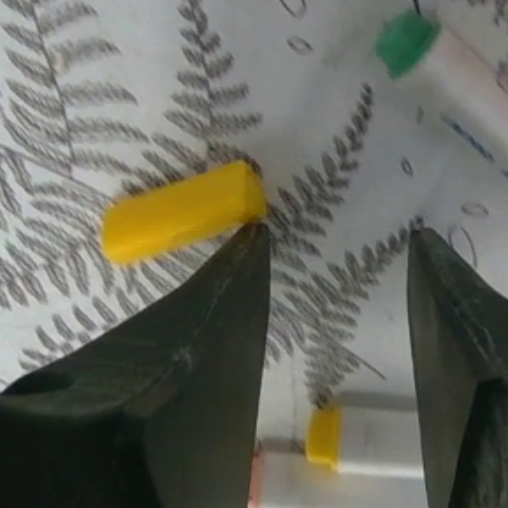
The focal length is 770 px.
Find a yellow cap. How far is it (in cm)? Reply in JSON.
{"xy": [320, 447], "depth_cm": 16.1}
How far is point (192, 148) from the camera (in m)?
0.148
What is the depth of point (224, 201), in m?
0.145
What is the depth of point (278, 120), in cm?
14.6
